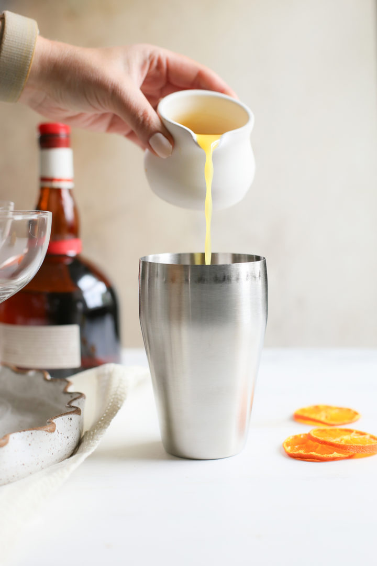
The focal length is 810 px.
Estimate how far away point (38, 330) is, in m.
0.75
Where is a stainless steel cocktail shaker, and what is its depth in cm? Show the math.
Pixel: (203, 347)
Edge pixels: (201, 253), (205, 459)
Size in pixels = sqrt((205 - 201)^2 + (459 - 253)^2) = 206 px
True size ≈ 13.5 cm
Depth = focal length * true size / size in pixels = 810 * 13.5 / 206 = 53.1 cm
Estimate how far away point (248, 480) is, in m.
0.52
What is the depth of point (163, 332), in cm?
53.3
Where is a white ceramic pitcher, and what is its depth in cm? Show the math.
Pixel: (191, 156)
Edge pixels: (191, 207), (215, 92)
Size in pixels = sqrt((215 - 191)^2 + (207 - 92)^2) = 117 px
True size ≈ 8.9 cm
Depth = focal length * true size / size in pixels = 810 * 8.9 / 117 = 61.6 cm
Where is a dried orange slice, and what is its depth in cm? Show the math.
Pixel: (312, 449)
Edge pixels: (283, 443), (351, 457)
Size in pixels = sqrt((351 - 283)^2 + (457 - 443)^2) = 69 px
True size ≈ 4.7 cm
Depth = focal length * true size / size in pixels = 810 * 4.7 / 69 = 55.2 cm
